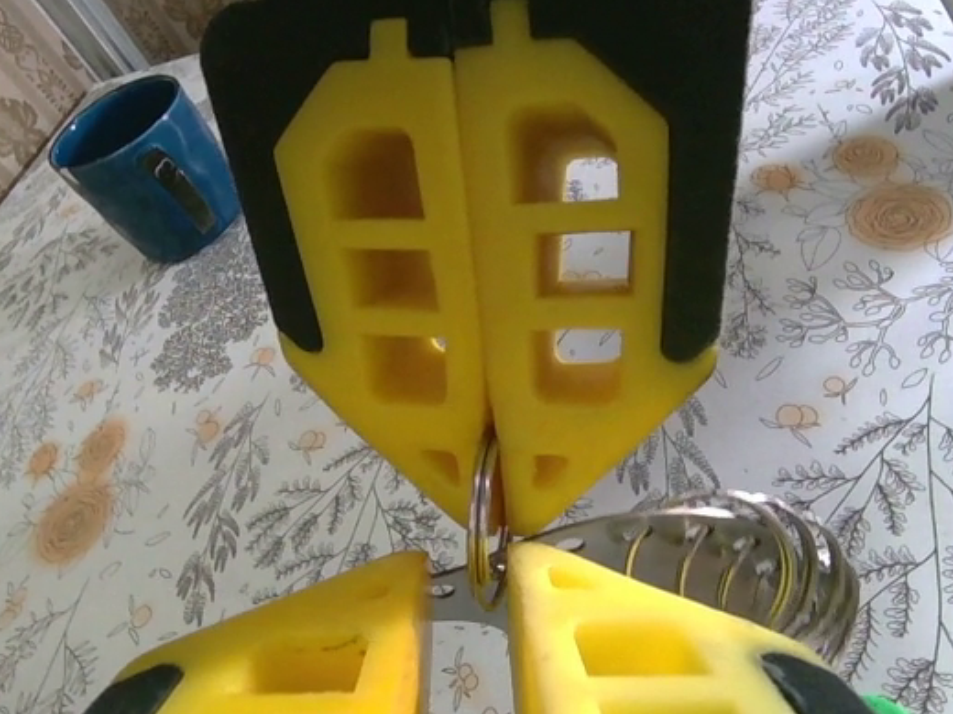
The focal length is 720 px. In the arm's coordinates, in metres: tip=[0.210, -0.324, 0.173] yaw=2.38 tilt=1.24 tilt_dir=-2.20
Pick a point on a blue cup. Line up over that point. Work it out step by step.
Blue cup: pixel (138, 152)
Where the gripper would land: (469, 580)
Error right in the image ≈ -0.213 m
Error up in the image ≈ 0.302 m
Image right, in the arm's axes = (cos(yaw), sin(yaw)) = (cos(2.38), sin(2.38)) = (-0.724, 0.690)
Image up, in the arm's axes = (-sin(yaw), cos(yaw)) = (-0.690, -0.724)
Move = error right × image right + error up × image up = -0.213 × (-0.724, 0.690) + 0.302 × (-0.690, -0.724) = (-0.054, -0.366) m
New position = tip + move = (0.210, -0.324) + (-0.054, -0.366) = (0.156, -0.690) m
Length of the move = √((-0.054)² + (-0.366)²) = 0.370 m
Lined up already (within 0.02 m)? 0.370 ≥ 0.02, so no
